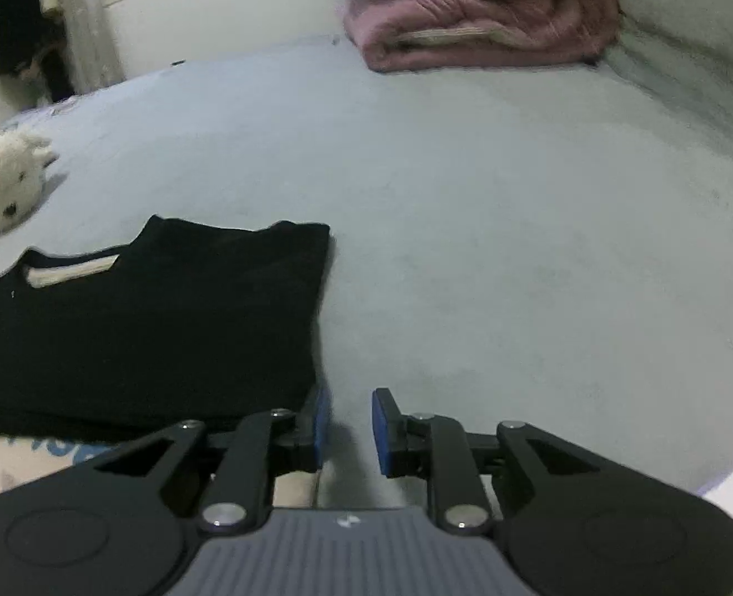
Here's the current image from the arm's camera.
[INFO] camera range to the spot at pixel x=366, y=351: 0.202 m.
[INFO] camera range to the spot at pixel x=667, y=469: 0.133 m.
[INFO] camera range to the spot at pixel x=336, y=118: 0.456 m.
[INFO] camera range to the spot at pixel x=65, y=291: 0.246 m.
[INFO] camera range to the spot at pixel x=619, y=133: 0.367 m.
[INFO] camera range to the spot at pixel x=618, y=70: 0.559 m.
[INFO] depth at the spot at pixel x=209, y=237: 0.275 m.
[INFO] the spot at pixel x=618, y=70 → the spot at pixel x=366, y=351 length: 0.730 m.
